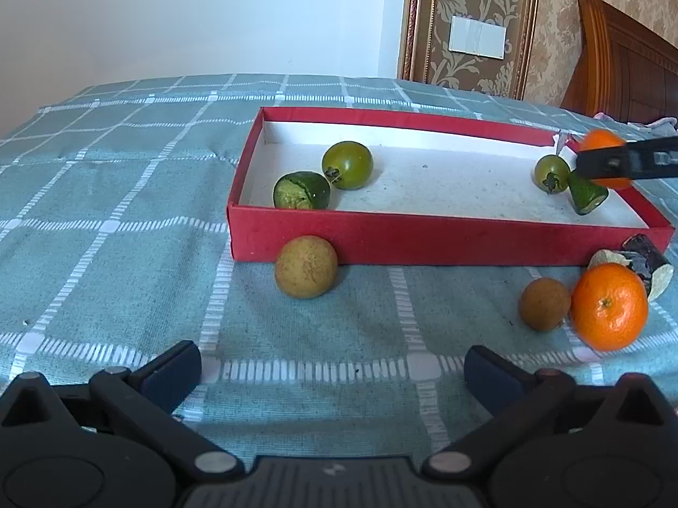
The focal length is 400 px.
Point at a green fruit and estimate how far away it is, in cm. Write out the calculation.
Location: (348, 162)
Endpoints: (322, 165), (372, 165)
Apparent span = 372 - 322 = 50 px
Physical span ~ 3.4 cm
Depth = focal length * physical span / apparent span = 400 * 3.4 / 50 = 27.2 cm
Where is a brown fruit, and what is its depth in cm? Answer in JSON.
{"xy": [545, 301], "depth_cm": 17.1}
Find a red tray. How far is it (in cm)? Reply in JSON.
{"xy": [449, 193], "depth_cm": 28.9}
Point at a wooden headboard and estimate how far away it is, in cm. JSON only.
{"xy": [628, 74], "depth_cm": 96.6}
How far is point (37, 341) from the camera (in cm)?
14.4
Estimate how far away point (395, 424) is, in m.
0.135
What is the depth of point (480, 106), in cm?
55.6
